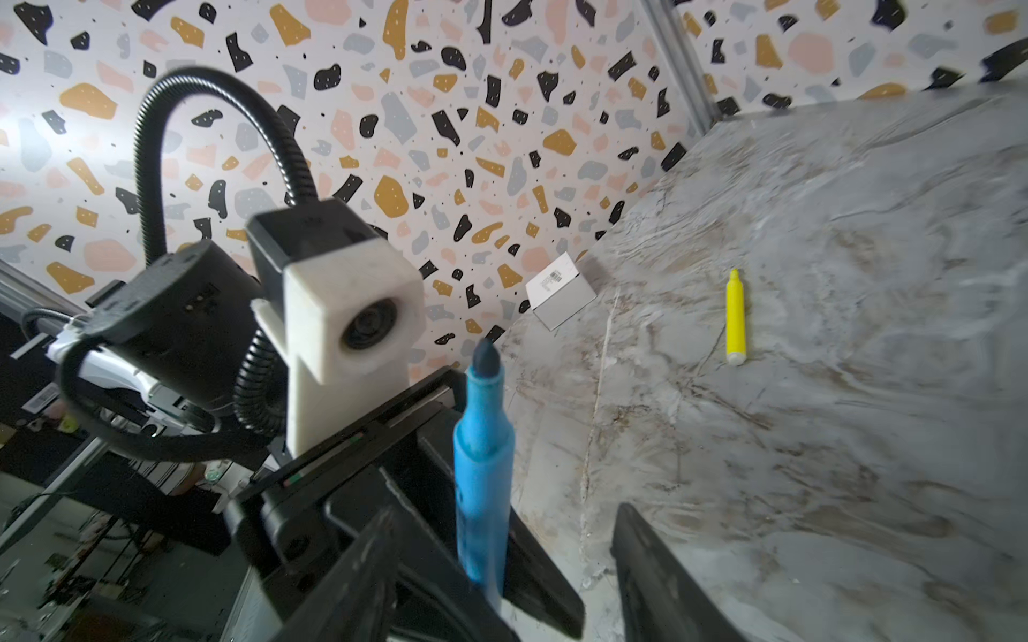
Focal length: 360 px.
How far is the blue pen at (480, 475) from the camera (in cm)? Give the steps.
Physical size ≈ 1.4 cm
Edge pixels: (455, 475), (512, 475)
Apparent size = 512 − 455 = 57 px
Distance from the camera = focal length × physical size ÷ apparent size = 360 × 1.4 ÷ 57 = 8.8 cm
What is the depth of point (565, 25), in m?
0.602
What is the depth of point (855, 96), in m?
0.477
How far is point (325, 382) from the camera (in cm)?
9.8
